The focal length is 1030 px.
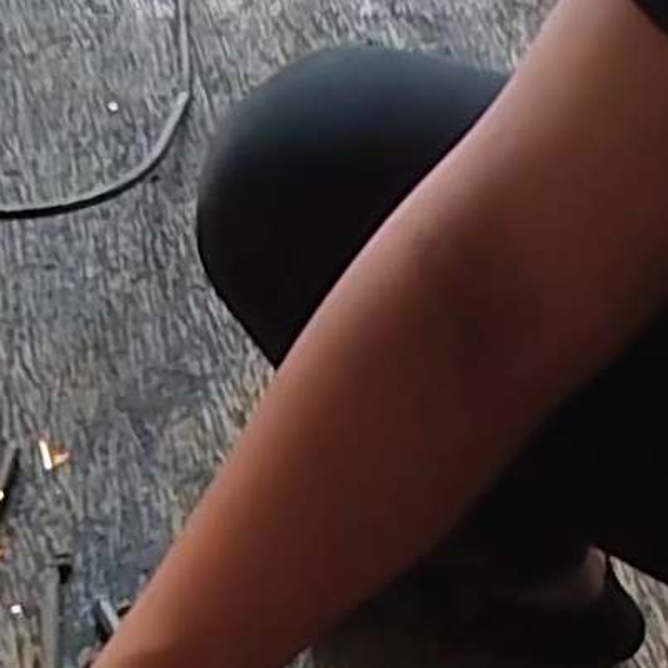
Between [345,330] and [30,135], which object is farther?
[30,135]

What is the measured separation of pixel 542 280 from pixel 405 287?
0.041m

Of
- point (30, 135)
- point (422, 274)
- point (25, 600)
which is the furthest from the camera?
point (30, 135)

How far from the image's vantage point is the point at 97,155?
999mm

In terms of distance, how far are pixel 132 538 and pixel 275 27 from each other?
0.580m

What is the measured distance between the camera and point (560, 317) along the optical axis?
0.995 ft

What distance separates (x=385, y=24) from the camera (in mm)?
1103

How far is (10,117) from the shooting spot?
3.347ft

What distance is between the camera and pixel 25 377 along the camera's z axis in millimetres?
857

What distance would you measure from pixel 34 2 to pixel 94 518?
23.60 inches

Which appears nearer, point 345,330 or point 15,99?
point 345,330

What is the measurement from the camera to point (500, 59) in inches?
42.29

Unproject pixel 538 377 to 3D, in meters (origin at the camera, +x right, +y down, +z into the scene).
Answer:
(0.064, 0.014, 0.315)

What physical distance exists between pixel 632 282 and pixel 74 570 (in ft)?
1.852

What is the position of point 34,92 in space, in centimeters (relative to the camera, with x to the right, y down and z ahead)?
(-28.7, -23.3, 104.3)

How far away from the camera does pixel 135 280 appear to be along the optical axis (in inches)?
35.65

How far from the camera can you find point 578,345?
310mm

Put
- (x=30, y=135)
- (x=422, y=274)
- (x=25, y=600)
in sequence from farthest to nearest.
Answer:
(x=30, y=135) → (x=25, y=600) → (x=422, y=274)

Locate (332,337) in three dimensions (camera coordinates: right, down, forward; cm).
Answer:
(0.0, 0.1, 32.2)

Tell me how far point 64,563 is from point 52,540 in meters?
0.021

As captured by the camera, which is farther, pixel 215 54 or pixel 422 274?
pixel 215 54

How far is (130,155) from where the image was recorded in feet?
3.271

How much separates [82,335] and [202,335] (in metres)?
0.098
